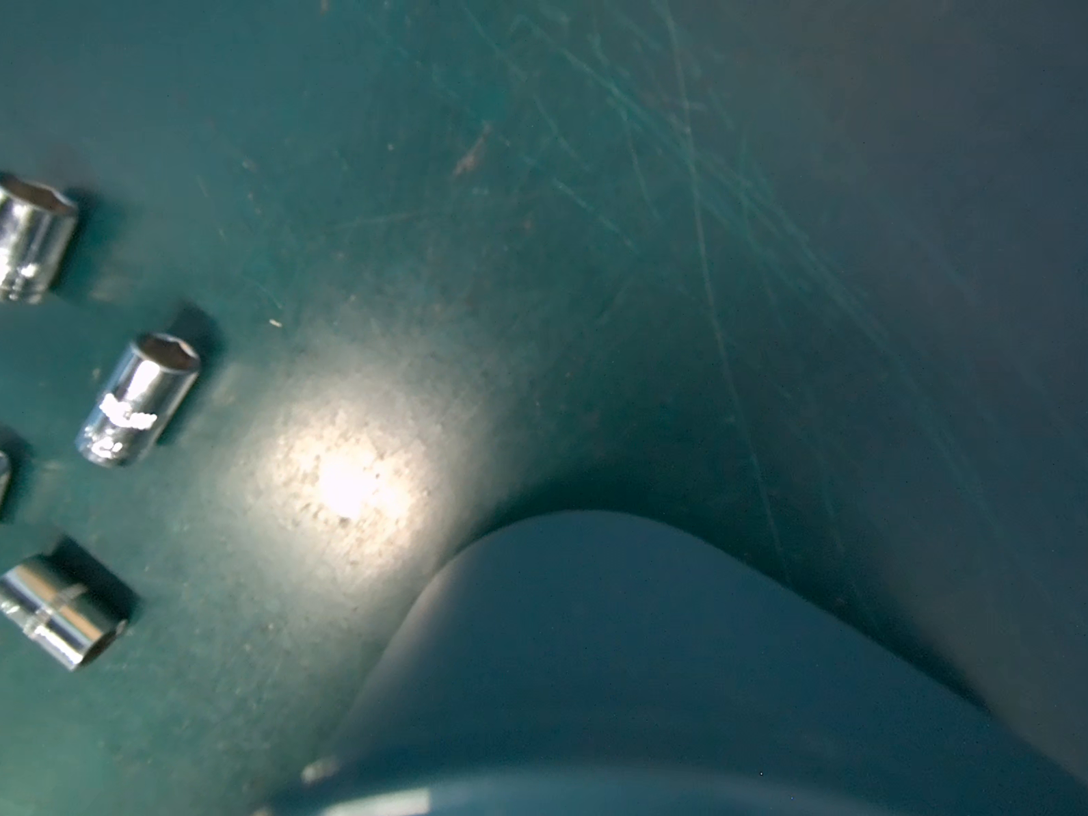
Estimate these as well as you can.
The length of the shiny chrome cylindrical socket at (150, 380) is what? That's around 32 millimetres.
